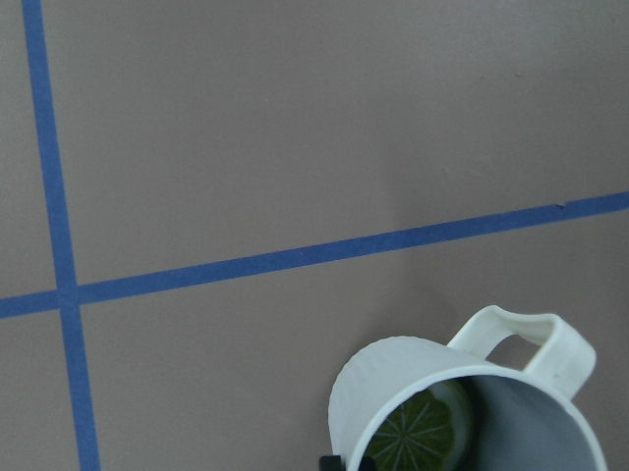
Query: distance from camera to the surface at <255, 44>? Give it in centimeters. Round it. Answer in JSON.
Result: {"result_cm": 25}
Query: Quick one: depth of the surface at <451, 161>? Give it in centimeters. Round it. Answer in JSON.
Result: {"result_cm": 25}
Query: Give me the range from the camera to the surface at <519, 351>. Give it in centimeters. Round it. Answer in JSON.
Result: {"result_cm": 25}
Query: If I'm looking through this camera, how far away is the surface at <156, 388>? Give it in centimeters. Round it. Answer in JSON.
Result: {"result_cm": 23}
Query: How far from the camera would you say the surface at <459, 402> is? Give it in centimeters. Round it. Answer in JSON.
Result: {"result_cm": 22}
